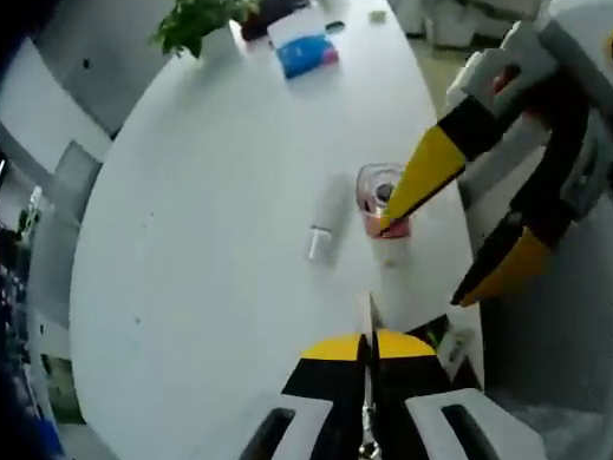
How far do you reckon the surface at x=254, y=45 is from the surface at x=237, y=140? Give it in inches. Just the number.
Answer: 19.1
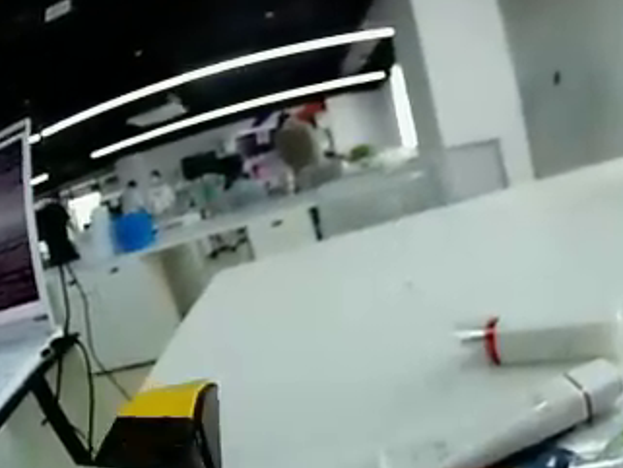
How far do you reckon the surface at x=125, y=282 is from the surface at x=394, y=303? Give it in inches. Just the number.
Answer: 93.5
